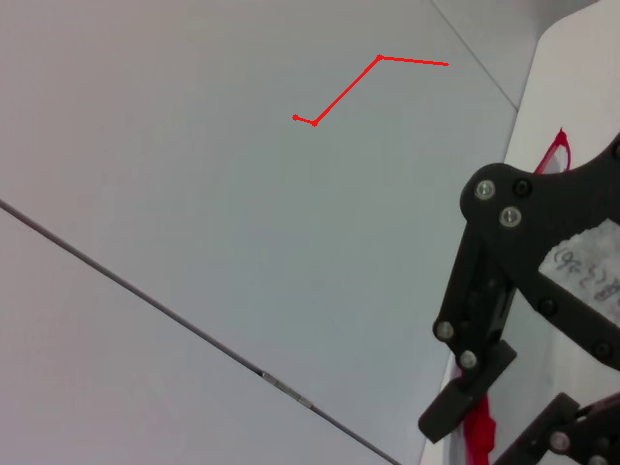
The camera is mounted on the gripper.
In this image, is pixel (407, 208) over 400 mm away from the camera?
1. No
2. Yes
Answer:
2
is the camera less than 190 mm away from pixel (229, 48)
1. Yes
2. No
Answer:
2
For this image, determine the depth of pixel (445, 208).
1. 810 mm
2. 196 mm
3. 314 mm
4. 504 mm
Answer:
4
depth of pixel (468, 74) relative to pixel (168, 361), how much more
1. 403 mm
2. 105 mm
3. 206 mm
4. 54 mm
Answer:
3
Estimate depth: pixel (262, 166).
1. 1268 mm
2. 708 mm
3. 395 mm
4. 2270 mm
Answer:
3
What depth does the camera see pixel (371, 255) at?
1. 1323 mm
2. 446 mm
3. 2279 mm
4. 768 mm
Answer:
2
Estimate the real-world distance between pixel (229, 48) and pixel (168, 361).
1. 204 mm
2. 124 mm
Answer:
1
